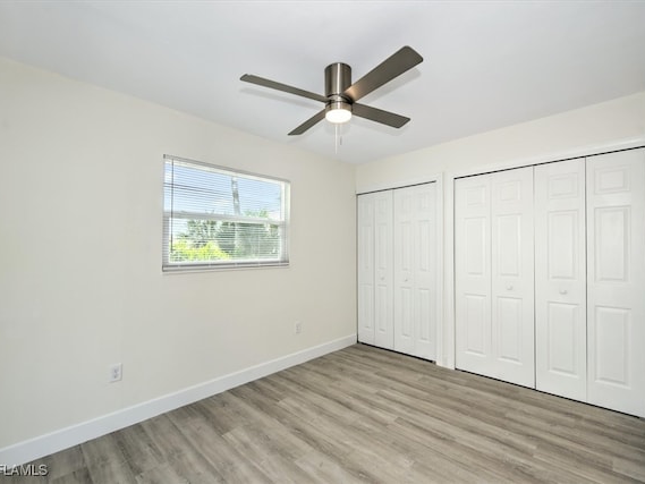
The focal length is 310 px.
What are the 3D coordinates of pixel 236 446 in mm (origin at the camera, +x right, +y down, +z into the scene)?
(-577, 1378, 2089)

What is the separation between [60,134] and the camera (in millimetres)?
2131

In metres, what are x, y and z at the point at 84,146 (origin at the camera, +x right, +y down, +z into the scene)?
(-1.67, -0.67, 2.22)

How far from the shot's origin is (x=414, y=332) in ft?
12.0

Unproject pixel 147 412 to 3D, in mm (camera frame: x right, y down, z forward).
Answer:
(-1360, 1331, 2443)

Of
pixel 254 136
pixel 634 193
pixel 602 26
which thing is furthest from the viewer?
pixel 254 136

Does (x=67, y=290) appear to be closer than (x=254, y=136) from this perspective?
Yes

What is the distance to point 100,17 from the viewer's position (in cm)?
161

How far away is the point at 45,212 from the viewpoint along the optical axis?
6.80ft

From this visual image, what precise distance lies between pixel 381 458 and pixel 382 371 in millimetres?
1372

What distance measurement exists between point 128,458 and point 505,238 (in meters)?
3.46

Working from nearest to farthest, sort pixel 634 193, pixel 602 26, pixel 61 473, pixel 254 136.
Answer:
pixel 602 26
pixel 61 473
pixel 634 193
pixel 254 136

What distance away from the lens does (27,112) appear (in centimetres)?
202

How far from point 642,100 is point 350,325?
3602 mm

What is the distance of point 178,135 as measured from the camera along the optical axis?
2.68m

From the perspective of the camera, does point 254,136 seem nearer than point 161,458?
No

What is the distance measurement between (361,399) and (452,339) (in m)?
1.30

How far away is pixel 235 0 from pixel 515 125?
8.73ft

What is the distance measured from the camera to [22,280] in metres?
1.98

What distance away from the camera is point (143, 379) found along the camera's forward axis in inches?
96.5

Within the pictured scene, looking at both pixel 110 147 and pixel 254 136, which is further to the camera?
pixel 254 136

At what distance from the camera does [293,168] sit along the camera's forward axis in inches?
139

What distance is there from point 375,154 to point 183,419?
10.9 ft
